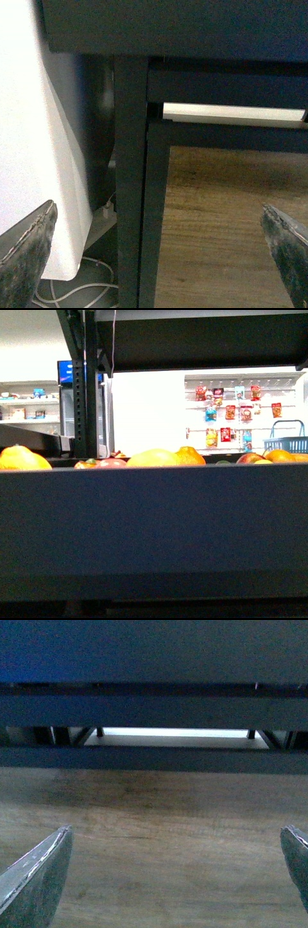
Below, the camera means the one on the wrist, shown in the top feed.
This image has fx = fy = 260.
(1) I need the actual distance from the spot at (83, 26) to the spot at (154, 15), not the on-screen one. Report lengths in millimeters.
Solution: 56 millimeters
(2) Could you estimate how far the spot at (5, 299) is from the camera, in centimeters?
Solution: 7 centimeters
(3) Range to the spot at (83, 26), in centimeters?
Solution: 20 centimeters
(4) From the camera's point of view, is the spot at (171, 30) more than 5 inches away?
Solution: Yes
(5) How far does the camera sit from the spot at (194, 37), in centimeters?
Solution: 20 centimeters
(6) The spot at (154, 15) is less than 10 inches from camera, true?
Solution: Yes
